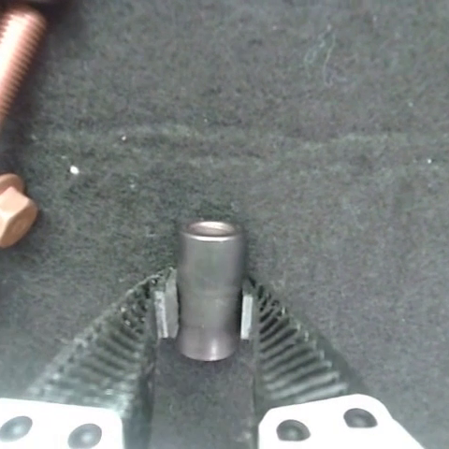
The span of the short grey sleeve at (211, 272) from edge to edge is 17 millimeters.
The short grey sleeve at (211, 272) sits 107 millimeters from the camera.
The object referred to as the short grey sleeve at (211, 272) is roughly 38 millimeters long.
